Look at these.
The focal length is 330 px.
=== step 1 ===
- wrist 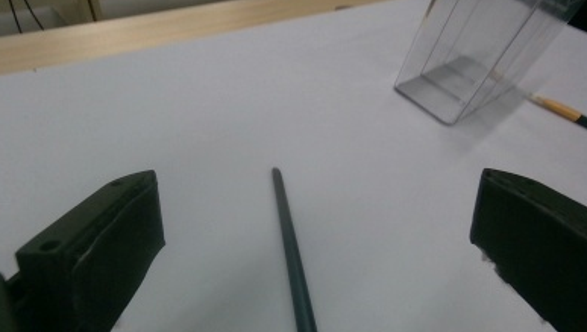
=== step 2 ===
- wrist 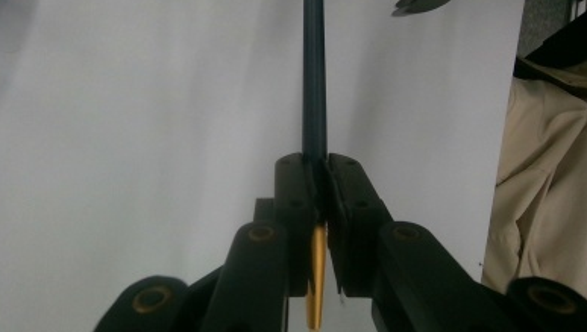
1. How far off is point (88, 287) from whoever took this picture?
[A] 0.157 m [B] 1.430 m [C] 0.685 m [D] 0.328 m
A
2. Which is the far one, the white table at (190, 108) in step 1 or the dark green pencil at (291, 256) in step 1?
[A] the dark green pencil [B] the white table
B
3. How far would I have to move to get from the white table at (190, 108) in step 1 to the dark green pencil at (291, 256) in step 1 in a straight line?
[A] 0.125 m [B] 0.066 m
A
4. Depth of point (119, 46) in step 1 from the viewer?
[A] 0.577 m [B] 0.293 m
B
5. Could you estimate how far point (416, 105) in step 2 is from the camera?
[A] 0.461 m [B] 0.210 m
B
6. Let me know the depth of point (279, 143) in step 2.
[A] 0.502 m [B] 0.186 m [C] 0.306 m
B
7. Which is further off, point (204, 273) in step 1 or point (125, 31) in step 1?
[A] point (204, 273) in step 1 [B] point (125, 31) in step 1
B
